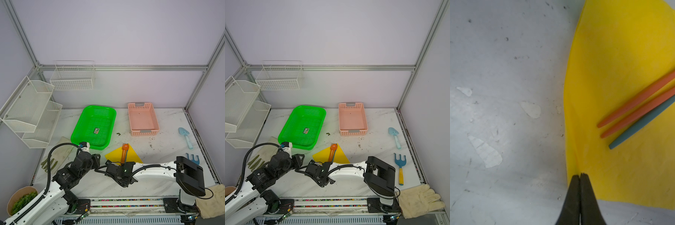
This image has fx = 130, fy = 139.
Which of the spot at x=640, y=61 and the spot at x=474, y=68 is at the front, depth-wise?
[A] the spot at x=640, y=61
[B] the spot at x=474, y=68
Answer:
B
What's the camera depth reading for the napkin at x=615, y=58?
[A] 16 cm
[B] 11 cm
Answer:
B
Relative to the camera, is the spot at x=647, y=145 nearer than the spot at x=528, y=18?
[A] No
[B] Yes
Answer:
A
